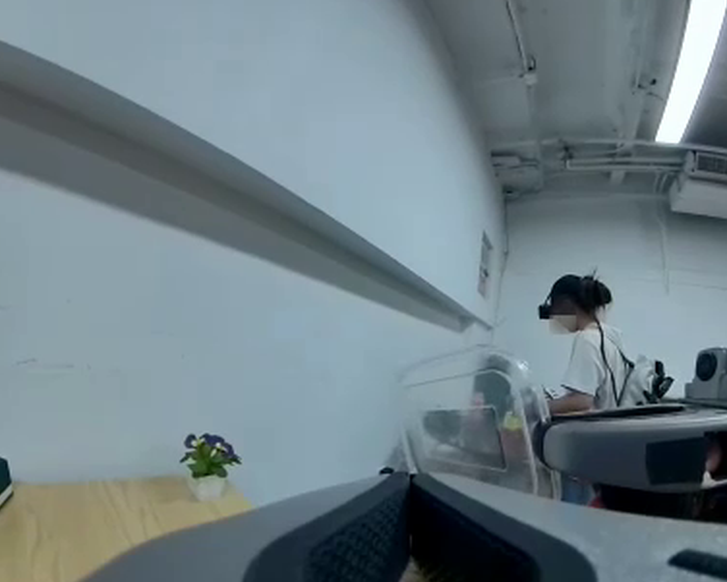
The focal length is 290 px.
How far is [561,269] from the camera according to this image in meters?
2.684

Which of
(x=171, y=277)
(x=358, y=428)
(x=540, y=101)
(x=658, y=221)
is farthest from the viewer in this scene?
(x=658, y=221)

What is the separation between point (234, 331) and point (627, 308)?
3.286m

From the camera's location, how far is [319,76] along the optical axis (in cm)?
80.6

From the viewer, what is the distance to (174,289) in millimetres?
660

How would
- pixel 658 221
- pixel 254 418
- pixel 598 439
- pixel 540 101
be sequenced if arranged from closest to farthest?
pixel 598 439
pixel 254 418
pixel 540 101
pixel 658 221

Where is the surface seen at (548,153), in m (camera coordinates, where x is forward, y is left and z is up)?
(2.314, -1.655, 1.334)

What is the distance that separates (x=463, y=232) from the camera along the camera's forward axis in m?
1.907

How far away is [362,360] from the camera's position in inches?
49.68

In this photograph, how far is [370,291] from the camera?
1314 millimetres

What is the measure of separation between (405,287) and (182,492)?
1.314 metres

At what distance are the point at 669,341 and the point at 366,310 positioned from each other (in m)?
3.014

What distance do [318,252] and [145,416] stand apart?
72.5cm

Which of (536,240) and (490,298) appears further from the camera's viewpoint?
(536,240)

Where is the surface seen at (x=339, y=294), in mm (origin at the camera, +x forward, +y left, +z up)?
(1144, 94, -14)

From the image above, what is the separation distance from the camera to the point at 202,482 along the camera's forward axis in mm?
487

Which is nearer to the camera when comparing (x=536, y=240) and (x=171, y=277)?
(x=171, y=277)

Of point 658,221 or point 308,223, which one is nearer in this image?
point 308,223

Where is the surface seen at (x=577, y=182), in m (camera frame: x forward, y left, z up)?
(2.678, -2.292, 1.278)

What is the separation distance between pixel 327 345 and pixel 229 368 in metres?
0.400

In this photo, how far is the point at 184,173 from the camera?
667mm

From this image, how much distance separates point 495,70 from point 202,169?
2.082m

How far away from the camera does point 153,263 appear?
620 mm
